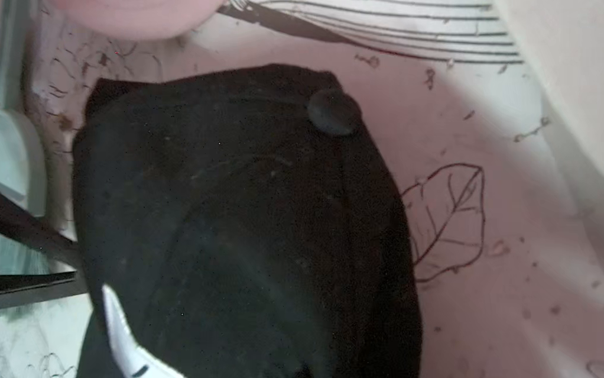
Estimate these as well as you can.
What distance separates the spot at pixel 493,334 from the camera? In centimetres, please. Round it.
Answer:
approx. 12 centimetres
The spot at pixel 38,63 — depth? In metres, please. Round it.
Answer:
approx. 0.26 metres
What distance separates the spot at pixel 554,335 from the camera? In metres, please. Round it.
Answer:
approx. 0.11 metres
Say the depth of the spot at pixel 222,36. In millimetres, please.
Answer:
approx. 173 millimetres
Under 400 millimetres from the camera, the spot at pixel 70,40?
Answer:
yes
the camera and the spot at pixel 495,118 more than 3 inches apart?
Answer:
yes
